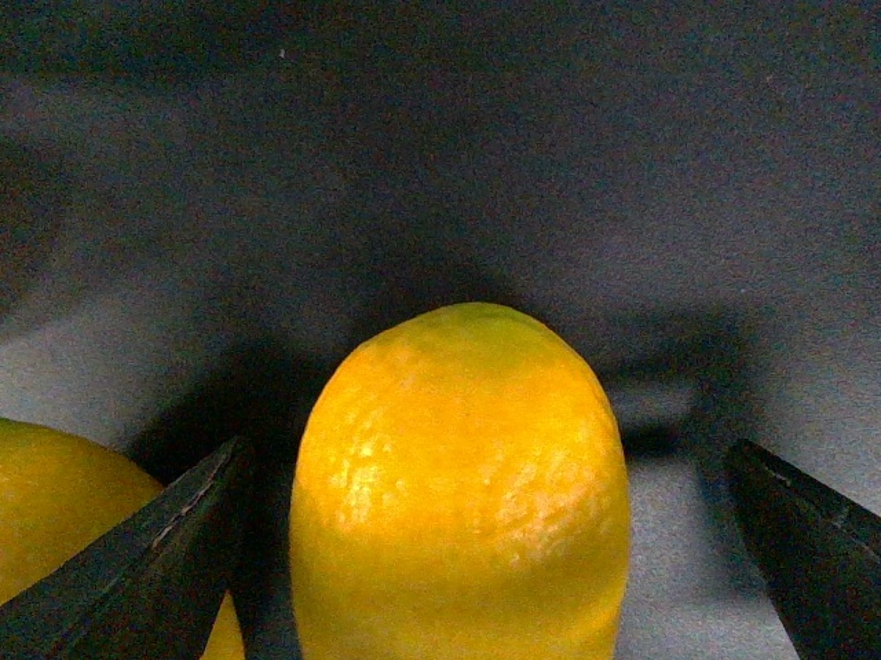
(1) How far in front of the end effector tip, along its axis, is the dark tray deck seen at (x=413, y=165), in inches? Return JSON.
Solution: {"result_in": 1.8}
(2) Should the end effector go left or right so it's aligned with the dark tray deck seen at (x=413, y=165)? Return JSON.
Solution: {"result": "left"}
